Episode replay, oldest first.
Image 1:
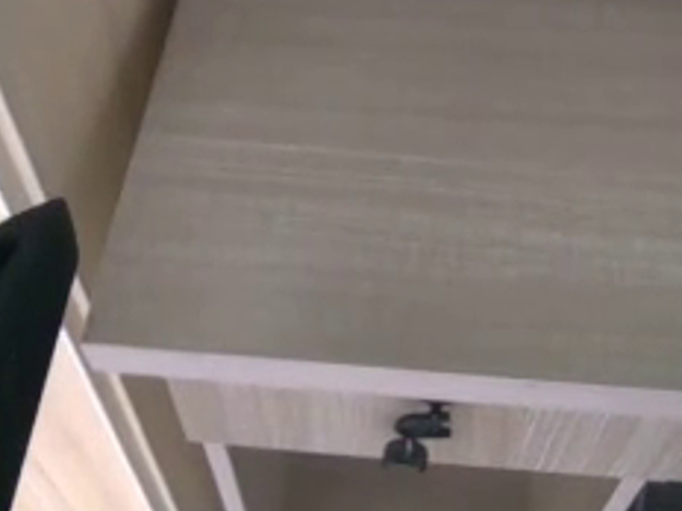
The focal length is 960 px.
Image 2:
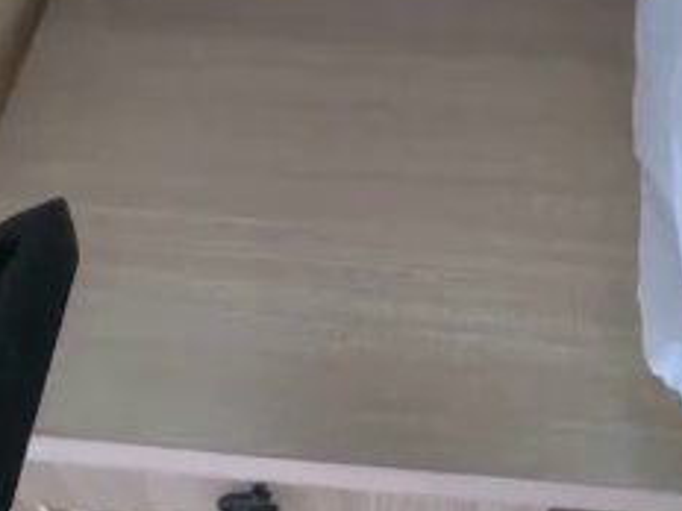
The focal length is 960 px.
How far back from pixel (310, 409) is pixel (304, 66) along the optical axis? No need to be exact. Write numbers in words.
one hundred twenty-five millimetres
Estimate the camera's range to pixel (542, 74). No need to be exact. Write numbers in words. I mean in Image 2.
five hundred fifty-three millimetres
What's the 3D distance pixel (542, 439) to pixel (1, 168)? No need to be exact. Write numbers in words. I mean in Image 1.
three hundred eight millimetres
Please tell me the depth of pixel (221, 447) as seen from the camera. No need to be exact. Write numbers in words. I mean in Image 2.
four hundred nineteen millimetres
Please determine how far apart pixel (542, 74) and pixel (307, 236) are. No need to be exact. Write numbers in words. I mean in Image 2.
one hundred seventy-three millimetres
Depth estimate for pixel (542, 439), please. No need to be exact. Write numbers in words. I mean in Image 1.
five hundred twenty-three millimetres
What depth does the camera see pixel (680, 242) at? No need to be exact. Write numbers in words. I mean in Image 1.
four hundred eighty-one millimetres
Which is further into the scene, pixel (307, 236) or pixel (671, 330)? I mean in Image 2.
pixel (307, 236)
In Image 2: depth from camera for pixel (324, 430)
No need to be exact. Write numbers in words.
four hundred twenty-four millimetres
